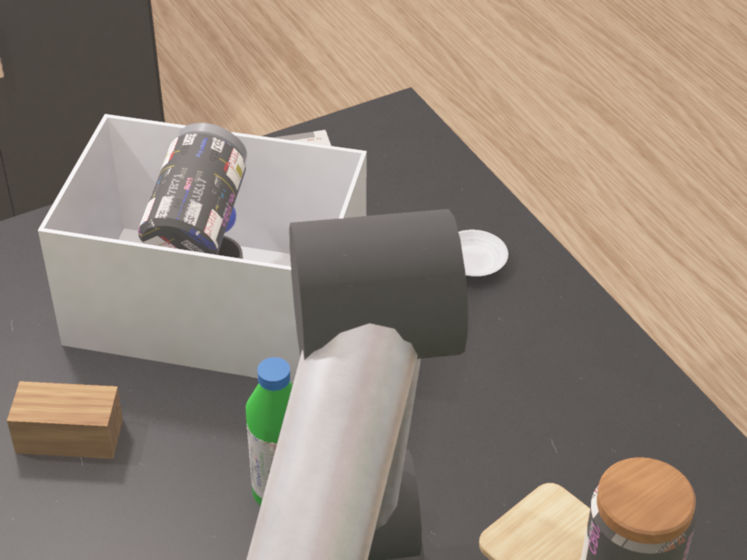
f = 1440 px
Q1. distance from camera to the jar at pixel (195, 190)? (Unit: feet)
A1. 5ft

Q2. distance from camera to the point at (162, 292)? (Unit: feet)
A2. 5ft

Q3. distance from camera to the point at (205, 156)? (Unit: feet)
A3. 5ft

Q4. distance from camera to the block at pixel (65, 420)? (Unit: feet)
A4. 5ft

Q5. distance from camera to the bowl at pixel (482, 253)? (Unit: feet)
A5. 6ft

